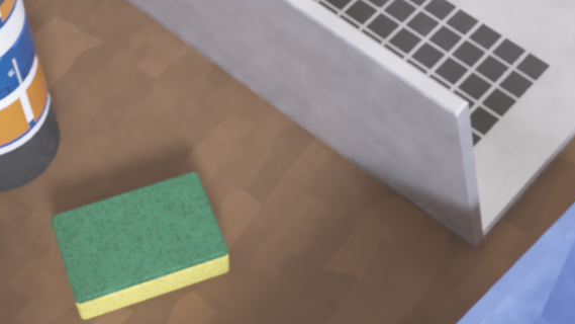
* **depth order the point at (421, 11) vs the sponge at pixel (139, 244) - farther:** The point at (421, 11).
* **estimated depth of the point at (379, 8):** 754 millimeters.
* **farther object (the point at (221, 68) | the point at (169, 276)):** The point at (221, 68).
